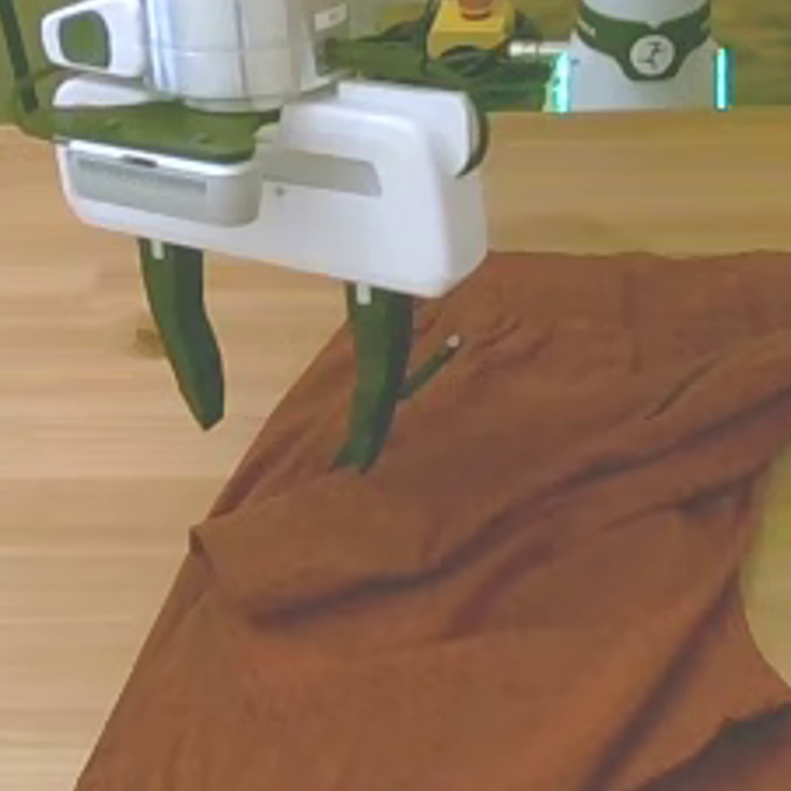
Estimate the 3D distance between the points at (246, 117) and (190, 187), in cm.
5.6
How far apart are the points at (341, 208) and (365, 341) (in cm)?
6.2
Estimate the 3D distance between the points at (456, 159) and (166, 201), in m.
0.14
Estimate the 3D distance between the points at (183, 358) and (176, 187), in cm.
9.0
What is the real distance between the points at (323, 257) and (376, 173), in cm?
4.7
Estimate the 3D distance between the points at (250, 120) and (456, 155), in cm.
8.3
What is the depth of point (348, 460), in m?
0.60
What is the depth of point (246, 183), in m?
0.56
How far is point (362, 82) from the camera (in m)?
0.53
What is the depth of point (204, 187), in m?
0.58
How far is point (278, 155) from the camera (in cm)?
55.4
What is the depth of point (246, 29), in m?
0.52
